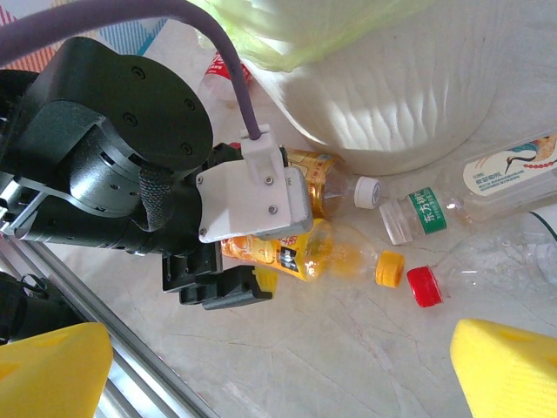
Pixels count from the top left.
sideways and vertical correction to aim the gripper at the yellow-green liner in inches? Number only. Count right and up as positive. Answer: +0.2, +3.1
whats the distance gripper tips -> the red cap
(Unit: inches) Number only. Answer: 8.4
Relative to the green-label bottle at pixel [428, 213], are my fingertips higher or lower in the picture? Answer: Lower
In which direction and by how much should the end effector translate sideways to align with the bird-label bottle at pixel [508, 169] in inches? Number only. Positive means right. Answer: +7.1
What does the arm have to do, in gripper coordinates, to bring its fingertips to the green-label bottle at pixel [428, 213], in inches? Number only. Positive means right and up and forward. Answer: +5.0, -2.3, +7.5
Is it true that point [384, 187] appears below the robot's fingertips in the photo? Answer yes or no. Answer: No
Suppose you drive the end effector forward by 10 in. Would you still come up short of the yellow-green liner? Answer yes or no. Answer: No
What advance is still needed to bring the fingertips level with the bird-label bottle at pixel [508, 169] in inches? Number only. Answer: 7.2
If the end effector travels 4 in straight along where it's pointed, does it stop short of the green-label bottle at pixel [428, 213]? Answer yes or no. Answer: Yes
